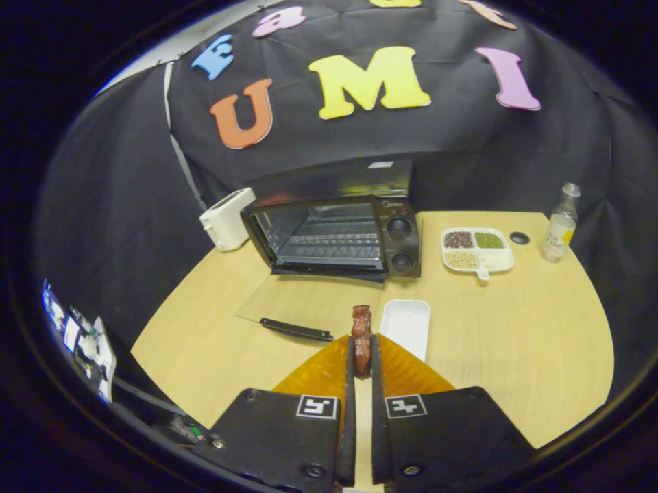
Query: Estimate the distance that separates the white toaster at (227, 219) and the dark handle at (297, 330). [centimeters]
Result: distance from the white toaster at (227, 219) to the dark handle at (297, 330) is roughly 51.5 cm
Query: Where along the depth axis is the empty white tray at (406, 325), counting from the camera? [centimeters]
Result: From the lens, the empty white tray at (406, 325) is about 31.5 cm away.
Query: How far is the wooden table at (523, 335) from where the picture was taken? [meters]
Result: Seen from the camera, the wooden table at (523, 335) lies at a depth of 0.216 m.
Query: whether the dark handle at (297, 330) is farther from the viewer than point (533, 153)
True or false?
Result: false
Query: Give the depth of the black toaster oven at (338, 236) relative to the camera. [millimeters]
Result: Looking through the camera, the black toaster oven at (338, 236) is about 541 mm away.
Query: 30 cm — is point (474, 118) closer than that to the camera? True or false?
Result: false
